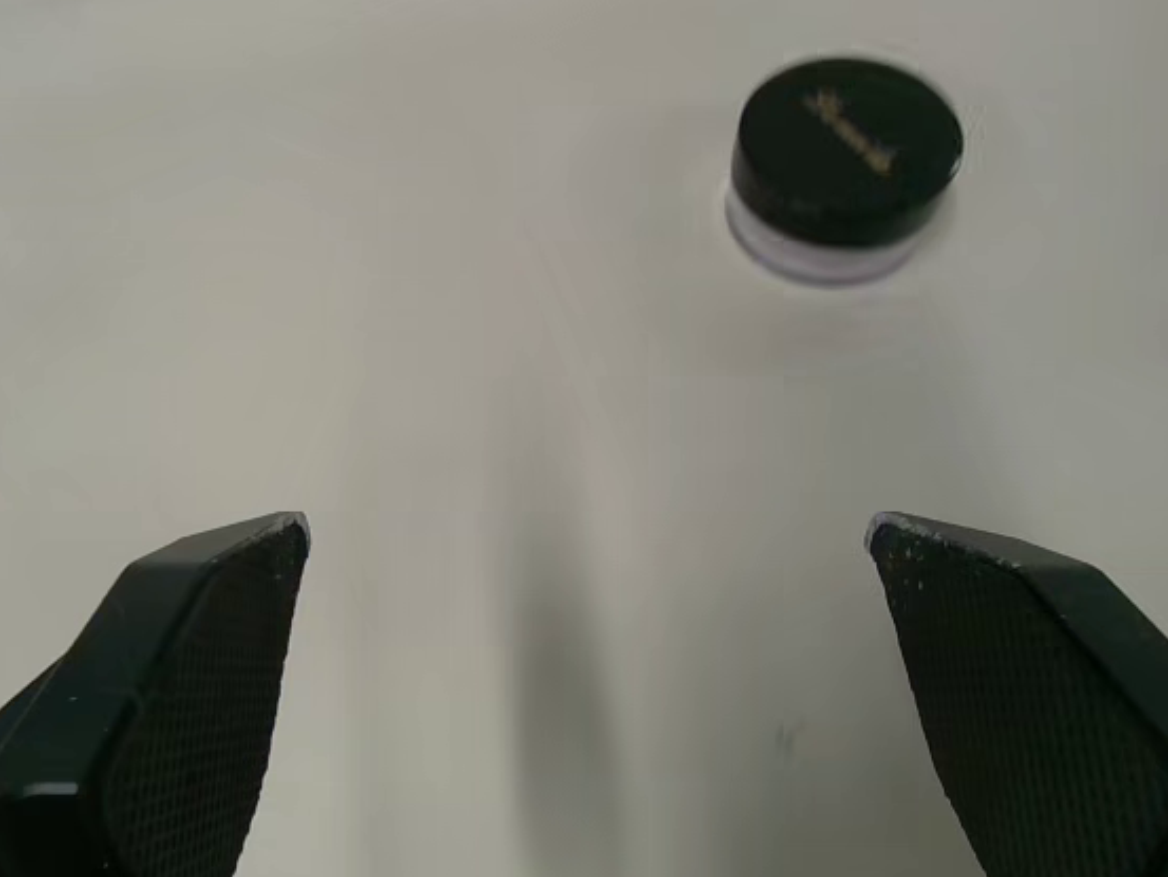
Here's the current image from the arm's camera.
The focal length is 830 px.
Estimate the black-lidded compact at (848,148)'s real width, not how big it looks in the image. Round it.
The span of the black-lidded compact at (848,148) from edge to edge is 5 centimetres.
Please report the distance between the lens and the black-lidded compact at (848,148). Round it.
The camera is separated from the black-lidded compact at (848,148) by 19 centimetres.
